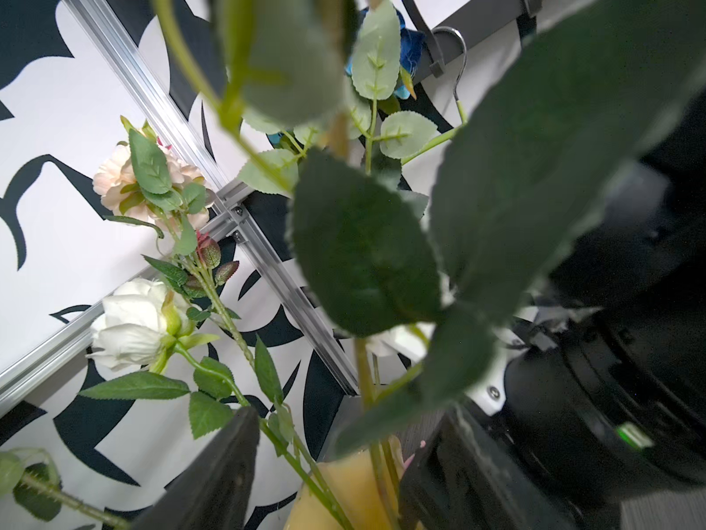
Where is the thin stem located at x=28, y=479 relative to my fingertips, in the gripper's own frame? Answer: It's 185 mm left, 100 mm down and 37 mm forward.
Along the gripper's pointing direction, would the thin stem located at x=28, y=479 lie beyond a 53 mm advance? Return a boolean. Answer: false
